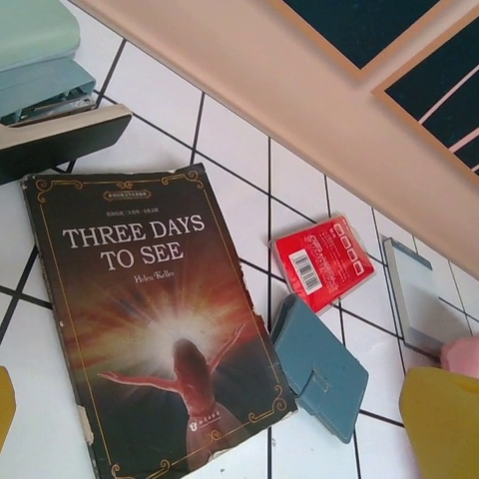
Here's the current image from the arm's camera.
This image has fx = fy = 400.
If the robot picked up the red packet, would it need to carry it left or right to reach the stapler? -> left
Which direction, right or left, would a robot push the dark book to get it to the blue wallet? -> right
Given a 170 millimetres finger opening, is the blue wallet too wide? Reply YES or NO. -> NO
